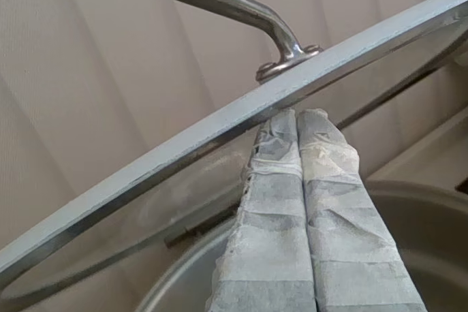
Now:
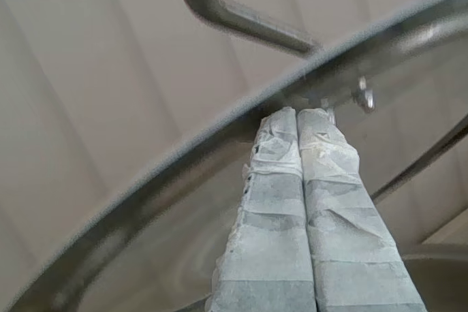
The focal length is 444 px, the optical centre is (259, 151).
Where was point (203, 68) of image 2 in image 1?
[129, 0]
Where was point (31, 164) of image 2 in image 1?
out of view
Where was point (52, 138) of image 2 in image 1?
out of view
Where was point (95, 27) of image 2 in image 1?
out of view
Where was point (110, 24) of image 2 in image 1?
out of view
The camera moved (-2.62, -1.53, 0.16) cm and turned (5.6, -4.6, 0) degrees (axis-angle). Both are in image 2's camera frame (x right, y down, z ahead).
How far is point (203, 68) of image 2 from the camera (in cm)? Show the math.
Match in image 1: (129, 0)
Lens distortion: small
Without the rotation = (129, 0) rotated by (-5.6, 4.6, 0) degrees = (170, 49)
Parallax in x = 170 - 203 = -33 px
Pixels from centre = 170 - 259 = -89 px
Depth = (focal length × move right - pixels from centre × move ahead) / parallax = (444 × (-2.62) - (-89) × 0.16) / (-33) = (-1163.28 - (-14.24)) / (-33) = -1149.04 / (-33) = 34.8 cm
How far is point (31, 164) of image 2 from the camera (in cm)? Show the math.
Match in image 1: out of view, so can't triangulate
Estimated depth ≈ 30.9 cm
